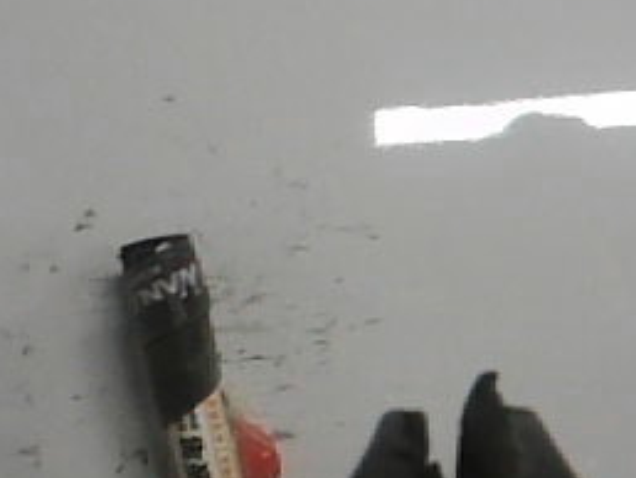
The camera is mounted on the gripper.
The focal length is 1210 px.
How far does the point at [435, 245] lie from the point of view of this shot? In metres, please. Round it. Reply in plain English.
Answer: About 0.35 meters.
In this picture, how far from the camera is the point at [109, 72]? In metres, please. Round it. Reply in plain English.
Answer: Around 0.35 meters.
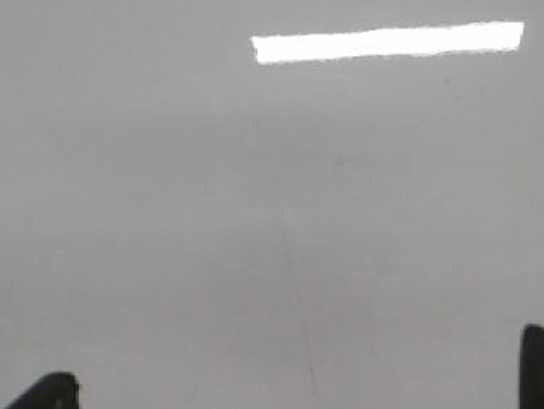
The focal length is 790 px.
How far does the point at [4, 274] lie from the point of view of this shot? In metres, please. Round it. Reply in plain English.
Answer: About 0.35 meters.
In this picture, how far from the camera is the point at [243, 396]? In metres, please. Round it. Reply in plain English.
Answer: Around 0.35 meters.
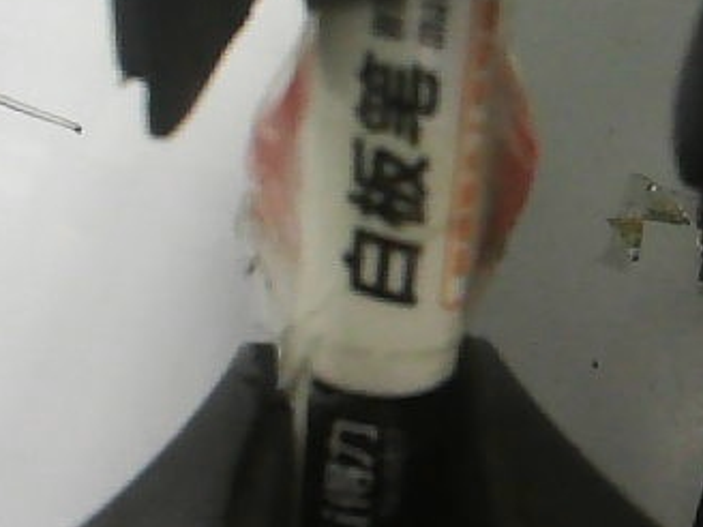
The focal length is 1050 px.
How far does the point at [236, 16] lie from the point of view of this shot? In metres, please. Round it. Reply in plain English.
Answer: About 0.09 meters.
In this picture, how far from the camera is the point at [374, 161]? In metres, please. Round it. Reply in plain English.
Answer: Around 0.09 meters.
